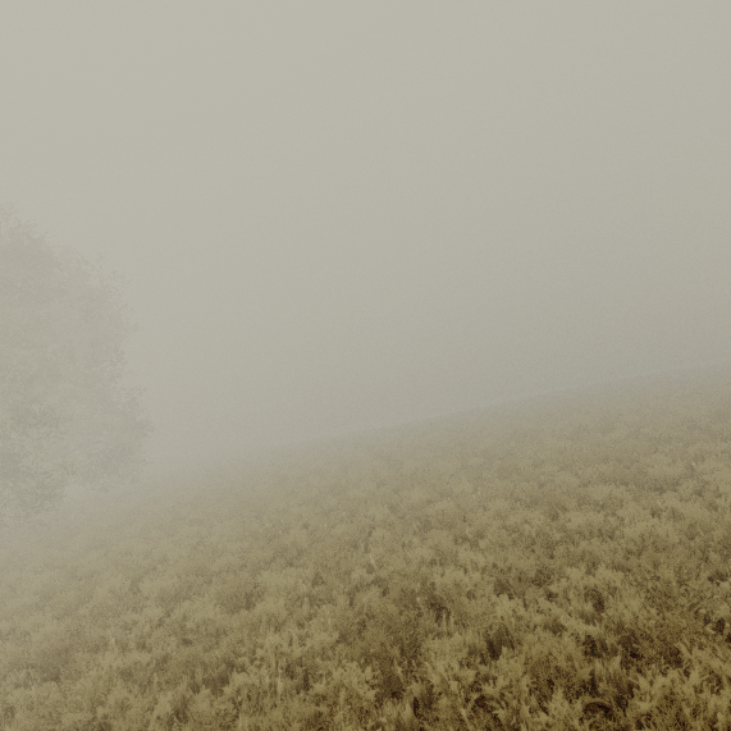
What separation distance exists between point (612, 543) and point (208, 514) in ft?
44.3

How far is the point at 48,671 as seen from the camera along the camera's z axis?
20.4 feet

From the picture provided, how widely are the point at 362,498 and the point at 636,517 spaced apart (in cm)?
835

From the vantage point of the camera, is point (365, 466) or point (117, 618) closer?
point (117, 618)

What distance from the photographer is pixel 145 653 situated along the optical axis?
627 cm

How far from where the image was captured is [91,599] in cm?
847

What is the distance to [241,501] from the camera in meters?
15.5

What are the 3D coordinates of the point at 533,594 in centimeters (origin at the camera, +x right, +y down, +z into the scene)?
(235, 322, 558)

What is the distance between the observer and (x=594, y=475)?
9.85 meters

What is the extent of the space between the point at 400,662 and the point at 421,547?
3312mm

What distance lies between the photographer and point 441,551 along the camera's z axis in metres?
7.19

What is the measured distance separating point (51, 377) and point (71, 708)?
20.0 meters

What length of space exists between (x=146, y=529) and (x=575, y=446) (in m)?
15.6

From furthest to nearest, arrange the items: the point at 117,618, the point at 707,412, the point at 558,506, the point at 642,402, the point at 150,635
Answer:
the point at 642,402 → the point at 707,412 → the point at 558,506 → the point at 117,618 → the point at 150,635

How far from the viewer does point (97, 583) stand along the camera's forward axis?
29.1ft

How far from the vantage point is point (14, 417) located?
17265 mm

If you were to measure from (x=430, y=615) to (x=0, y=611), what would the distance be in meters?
8.67

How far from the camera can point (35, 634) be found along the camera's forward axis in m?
7.04

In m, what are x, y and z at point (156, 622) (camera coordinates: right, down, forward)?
(-3.44, 4.27, 6.75)

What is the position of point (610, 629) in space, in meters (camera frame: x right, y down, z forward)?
(2.75, 2.98, 4.45)

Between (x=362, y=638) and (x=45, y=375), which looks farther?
(x=45, y=375)

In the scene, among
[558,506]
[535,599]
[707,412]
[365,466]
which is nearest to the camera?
[535,599]

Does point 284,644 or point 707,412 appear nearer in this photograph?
point 284,644
